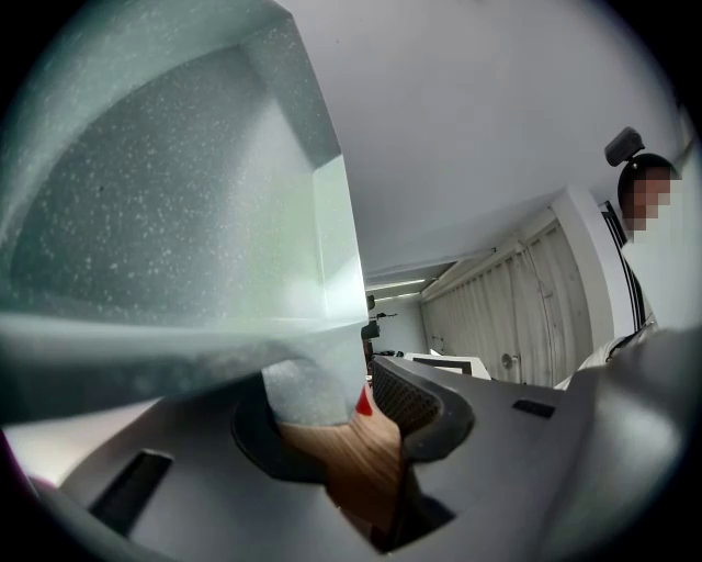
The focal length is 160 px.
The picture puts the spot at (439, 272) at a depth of 305 cm.
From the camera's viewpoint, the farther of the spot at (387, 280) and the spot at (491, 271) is the spot at (387, 280).
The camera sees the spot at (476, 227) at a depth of 109 cm.
